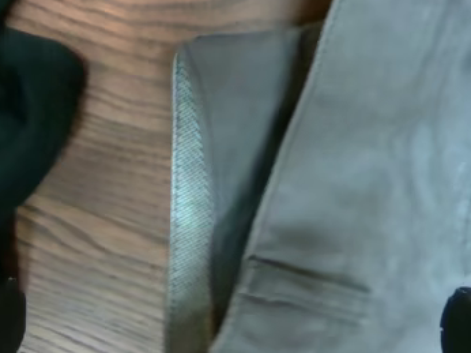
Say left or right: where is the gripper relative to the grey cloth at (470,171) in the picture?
Left.
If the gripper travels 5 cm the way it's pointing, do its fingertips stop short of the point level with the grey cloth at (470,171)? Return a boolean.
True
